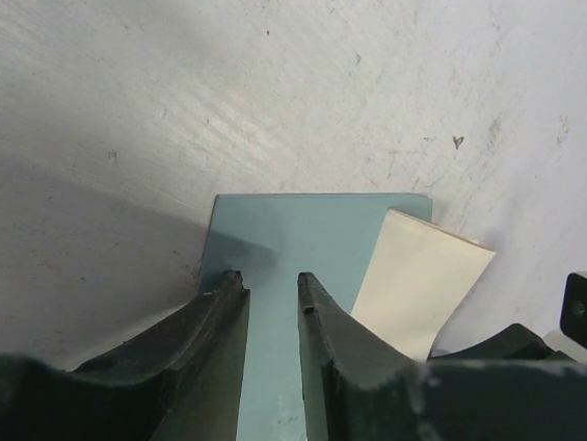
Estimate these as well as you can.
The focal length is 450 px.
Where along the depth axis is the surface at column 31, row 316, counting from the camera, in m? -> 0.109
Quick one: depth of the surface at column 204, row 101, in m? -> 0.118
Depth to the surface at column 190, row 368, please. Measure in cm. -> 7.7
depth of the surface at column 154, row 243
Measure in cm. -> 12.5
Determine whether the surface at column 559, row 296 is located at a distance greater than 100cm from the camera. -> No
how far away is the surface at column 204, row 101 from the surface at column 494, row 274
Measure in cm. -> 31.0
